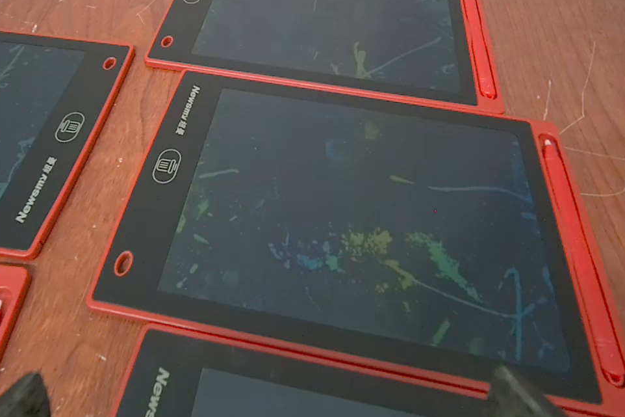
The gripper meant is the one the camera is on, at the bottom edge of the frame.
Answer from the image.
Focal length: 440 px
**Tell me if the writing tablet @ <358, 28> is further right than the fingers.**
yes

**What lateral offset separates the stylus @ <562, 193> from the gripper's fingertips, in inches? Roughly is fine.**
6 to the right

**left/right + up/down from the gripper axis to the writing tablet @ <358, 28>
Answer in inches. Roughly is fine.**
2 to the right, 1 up

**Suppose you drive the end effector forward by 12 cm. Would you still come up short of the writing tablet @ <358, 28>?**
yes

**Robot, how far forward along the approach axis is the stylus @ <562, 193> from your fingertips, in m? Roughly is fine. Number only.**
0.13

